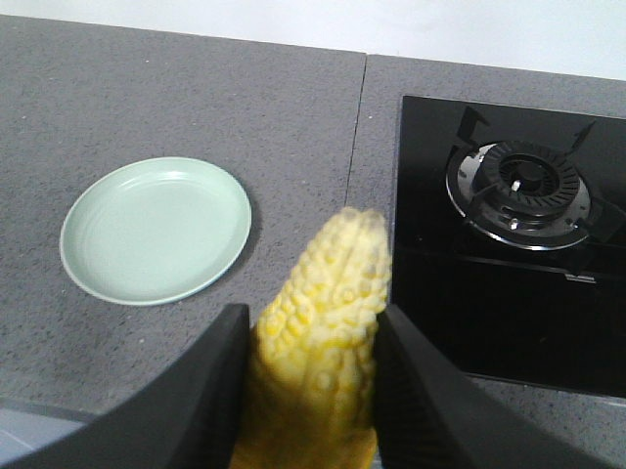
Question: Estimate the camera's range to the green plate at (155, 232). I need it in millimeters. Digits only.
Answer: 542

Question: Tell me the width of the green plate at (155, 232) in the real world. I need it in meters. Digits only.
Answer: 0.198

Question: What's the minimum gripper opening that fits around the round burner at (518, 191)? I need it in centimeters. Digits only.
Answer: 16.5

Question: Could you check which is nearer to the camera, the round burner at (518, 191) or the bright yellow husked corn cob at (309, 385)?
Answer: bright yellow husked corn cob

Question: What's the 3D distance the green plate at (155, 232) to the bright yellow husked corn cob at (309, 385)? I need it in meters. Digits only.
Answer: 0.476

